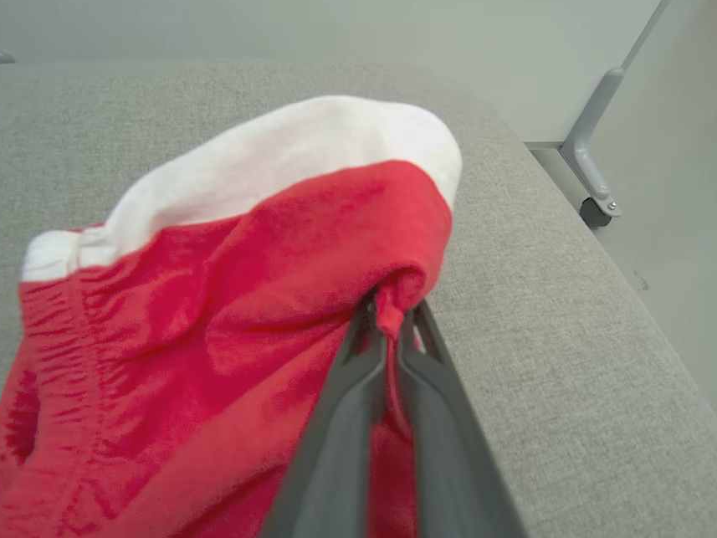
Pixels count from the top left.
Q: Judging from the image, how far is the spot at pixel column 488, row 122 from the spot at pixel column 250, row 262? Measure in cm. No need to be exact. Number only.
A: 24
Q: How far is the spot at pixel column 131, row 329 located from the spot at pixel column 441, row 165? Measure in cm. No need to be exact. Number only.
A: 11
Q: Find the distance between the spot at pixel column 577, row 505 and the spot at pixel column 450, row 325. Measure in cm. No need to be exact. Number only.
A: 9
